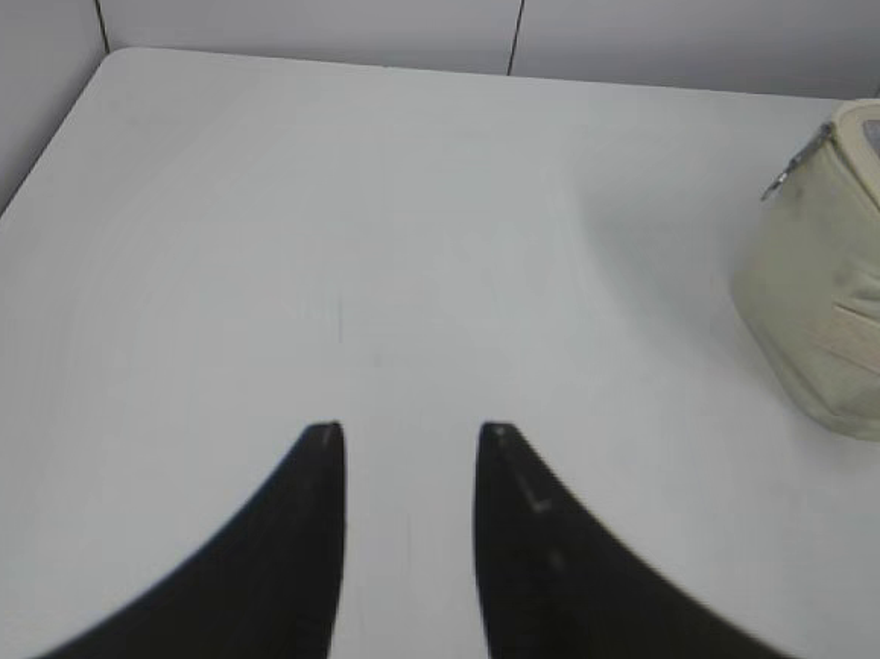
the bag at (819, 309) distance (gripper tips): 362 mm
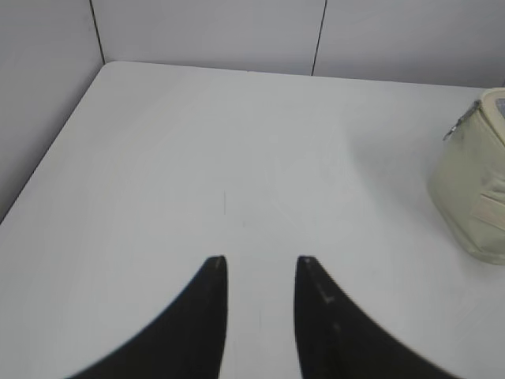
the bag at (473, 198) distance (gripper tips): 362 mm
